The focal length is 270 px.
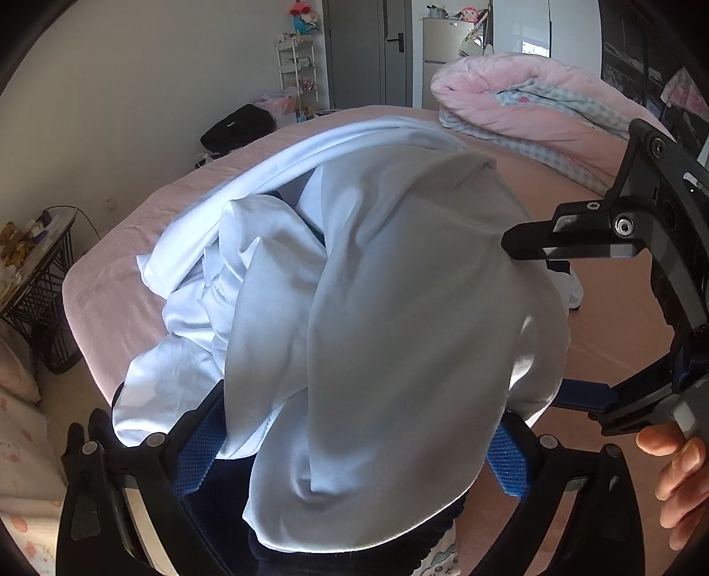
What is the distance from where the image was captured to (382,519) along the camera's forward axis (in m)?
0.061

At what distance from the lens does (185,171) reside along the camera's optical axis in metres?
1.456

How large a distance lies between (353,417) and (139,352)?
246 mm

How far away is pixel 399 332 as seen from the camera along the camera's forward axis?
8.3cm

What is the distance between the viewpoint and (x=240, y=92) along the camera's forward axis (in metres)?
1.489

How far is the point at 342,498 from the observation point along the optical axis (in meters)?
0.068

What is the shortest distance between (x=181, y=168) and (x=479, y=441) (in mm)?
2036

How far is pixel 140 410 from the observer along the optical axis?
0.419 ft

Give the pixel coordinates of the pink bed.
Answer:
(111, 284)

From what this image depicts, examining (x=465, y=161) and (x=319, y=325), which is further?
(x=465, y=161)

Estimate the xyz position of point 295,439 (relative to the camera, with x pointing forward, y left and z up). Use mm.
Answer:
(84, 19, -47)

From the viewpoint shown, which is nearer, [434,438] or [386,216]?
[434,438]

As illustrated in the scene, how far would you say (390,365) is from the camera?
0.261ft

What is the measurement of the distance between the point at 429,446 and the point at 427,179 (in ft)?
0.317

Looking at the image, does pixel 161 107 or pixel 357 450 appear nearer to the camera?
pixel 357 450

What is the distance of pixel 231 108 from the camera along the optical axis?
1.509 meters

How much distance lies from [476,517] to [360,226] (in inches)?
7.15

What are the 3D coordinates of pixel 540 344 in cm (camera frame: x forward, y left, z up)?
(8.2, -7.0, -1.5)
